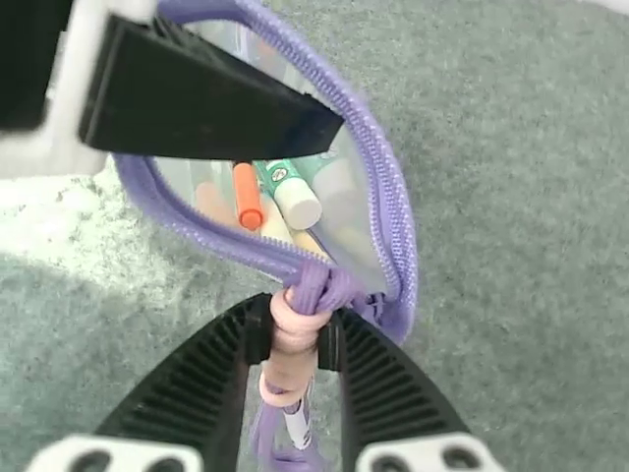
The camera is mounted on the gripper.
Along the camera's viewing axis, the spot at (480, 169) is 13.4 inches out.
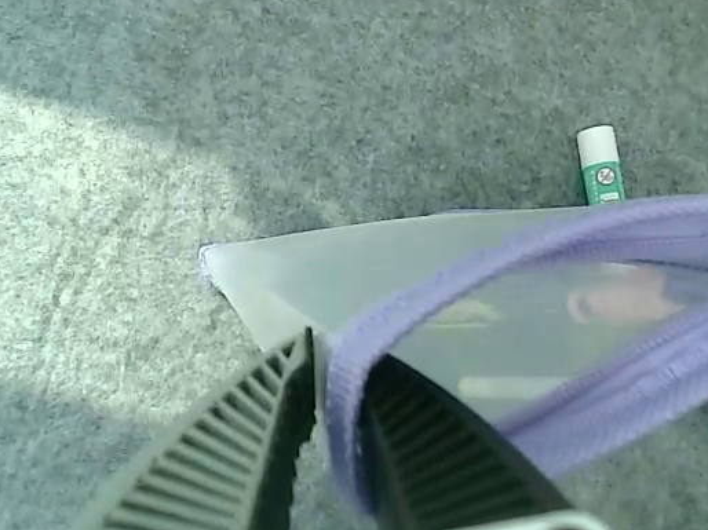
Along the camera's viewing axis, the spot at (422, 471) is 3.6 inches out.
